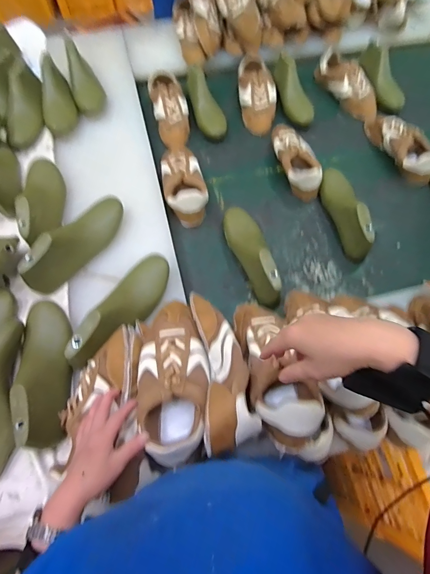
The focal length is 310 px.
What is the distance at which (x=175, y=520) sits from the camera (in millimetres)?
237

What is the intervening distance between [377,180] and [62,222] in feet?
2.649

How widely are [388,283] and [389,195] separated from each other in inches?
10.95

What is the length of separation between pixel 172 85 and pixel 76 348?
30.15 inches

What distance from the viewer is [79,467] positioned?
0.387 metres

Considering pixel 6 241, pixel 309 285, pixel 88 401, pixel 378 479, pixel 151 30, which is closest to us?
pixel 88 401

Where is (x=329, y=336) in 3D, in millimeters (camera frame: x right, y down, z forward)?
(108, 47, 296)

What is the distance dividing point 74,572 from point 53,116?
0.926m

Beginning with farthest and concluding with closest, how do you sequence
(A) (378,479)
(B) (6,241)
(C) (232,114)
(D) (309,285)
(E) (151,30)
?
(E) (151,30)
(C) (232,114)
(A) (378,479)
(D) (309,285)
(B) (6,241)

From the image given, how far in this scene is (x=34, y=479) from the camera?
49.6 centimetres

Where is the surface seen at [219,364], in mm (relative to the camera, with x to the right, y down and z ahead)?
(7, 114, 463)

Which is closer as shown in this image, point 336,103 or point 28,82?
point 28,82

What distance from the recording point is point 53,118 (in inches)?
31.84

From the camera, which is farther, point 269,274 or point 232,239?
point 232,239

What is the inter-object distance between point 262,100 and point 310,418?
863 millimetres

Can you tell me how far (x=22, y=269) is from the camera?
1.853ft

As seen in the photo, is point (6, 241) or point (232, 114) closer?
point (6, 241)

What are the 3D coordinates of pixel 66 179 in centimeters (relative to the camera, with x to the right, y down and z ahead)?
(-34.4, -25.0, 73.0)

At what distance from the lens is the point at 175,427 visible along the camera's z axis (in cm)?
46.7

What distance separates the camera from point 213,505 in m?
0.246

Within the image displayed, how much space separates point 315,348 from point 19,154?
0.844 meters

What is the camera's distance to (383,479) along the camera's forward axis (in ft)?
2.534

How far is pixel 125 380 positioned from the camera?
0.485 m
